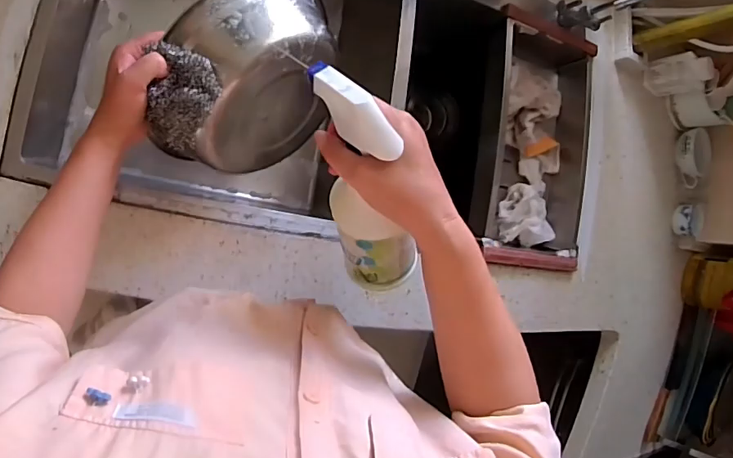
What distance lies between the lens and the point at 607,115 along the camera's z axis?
0.783 m

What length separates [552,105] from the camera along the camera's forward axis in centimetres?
76.1

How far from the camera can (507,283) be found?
706 millimetres

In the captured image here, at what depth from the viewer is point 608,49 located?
30.45 inches

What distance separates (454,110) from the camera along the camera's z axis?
2.884ft

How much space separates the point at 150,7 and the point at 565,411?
1.094 m

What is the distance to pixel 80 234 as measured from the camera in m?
0.374

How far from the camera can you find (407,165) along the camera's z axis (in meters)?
0.352

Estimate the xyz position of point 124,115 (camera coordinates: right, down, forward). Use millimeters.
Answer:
(-199, -92, 372)

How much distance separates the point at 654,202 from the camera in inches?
34.66

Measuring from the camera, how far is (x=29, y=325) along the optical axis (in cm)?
29.9

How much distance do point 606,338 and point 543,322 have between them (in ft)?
0.884

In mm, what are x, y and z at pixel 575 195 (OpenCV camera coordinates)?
(345, -40, 769)

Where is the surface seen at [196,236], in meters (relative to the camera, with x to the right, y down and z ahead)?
(-0.180, 0.011, 0.517)

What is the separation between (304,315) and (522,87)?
0.499m

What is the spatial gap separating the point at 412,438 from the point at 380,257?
0.174 m
